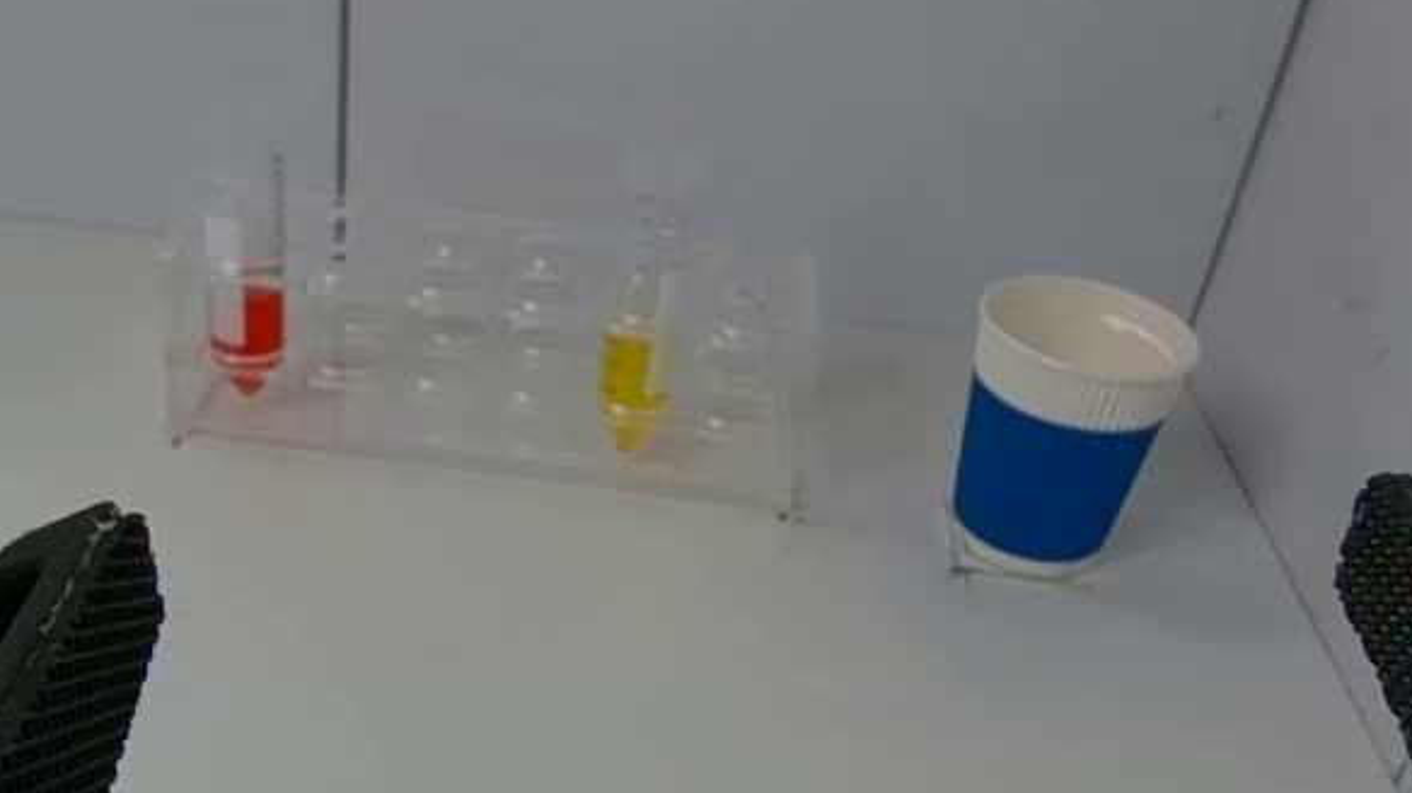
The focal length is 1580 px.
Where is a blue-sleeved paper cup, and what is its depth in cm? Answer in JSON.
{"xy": [1084, 351], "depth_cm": 57.5}
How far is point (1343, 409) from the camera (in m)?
0.57
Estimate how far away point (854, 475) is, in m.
0.62
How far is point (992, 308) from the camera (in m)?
0.56
